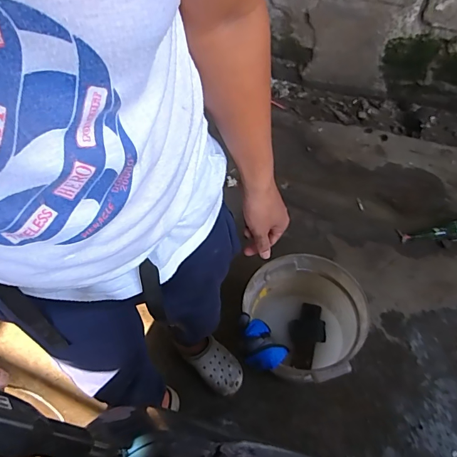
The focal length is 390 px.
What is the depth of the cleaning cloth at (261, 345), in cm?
97.3
